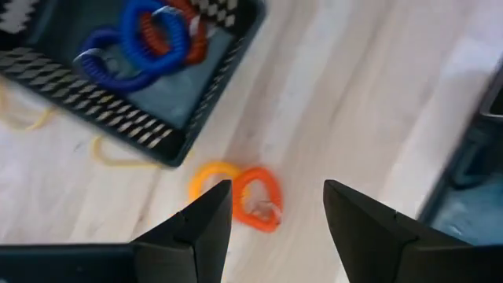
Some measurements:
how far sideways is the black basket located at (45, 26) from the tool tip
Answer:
left 16.0 cm
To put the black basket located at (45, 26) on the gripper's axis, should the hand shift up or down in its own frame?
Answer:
up
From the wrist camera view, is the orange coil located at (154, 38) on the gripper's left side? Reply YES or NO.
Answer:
YES
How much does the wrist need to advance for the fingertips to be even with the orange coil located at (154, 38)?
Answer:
9.8 cm
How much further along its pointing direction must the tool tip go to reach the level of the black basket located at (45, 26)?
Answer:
10.2 cm
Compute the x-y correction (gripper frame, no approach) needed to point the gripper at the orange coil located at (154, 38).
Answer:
left 8.1 cm, up 6.5 cm
